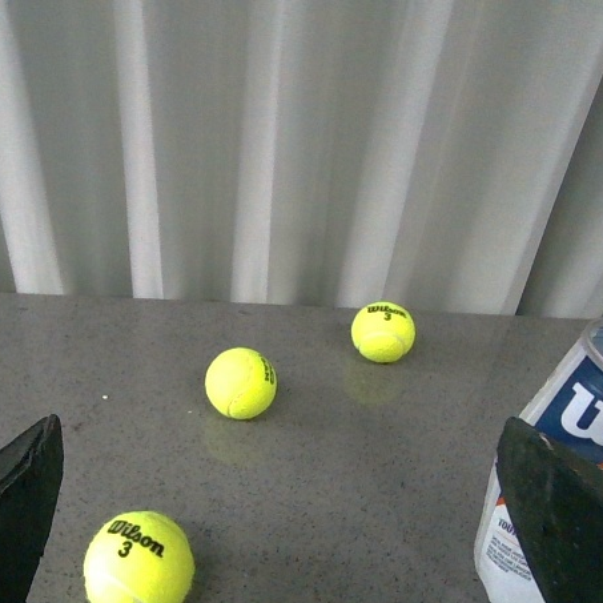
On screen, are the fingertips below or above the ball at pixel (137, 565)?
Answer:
The fingertips appear above the ball at pixel (137, 565) in the 2D image.
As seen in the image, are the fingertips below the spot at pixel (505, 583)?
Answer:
No.
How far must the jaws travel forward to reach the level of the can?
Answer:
For the fingertips to be even with the can, the arm must advance 12.6cm.
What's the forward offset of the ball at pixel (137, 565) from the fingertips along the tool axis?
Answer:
To be level with the ball at pixel (137, 565), the gripper must still advance 11.8cm.
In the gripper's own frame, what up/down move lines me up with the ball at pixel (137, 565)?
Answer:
In gripper coordinates, the vertical correction needed to align with the ball at pixel (137, 565) is 20.1cm down.
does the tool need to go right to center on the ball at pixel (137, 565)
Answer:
No.
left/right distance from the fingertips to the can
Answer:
The left/right gap between the gripper fingers and the can measures 17.0cm right.
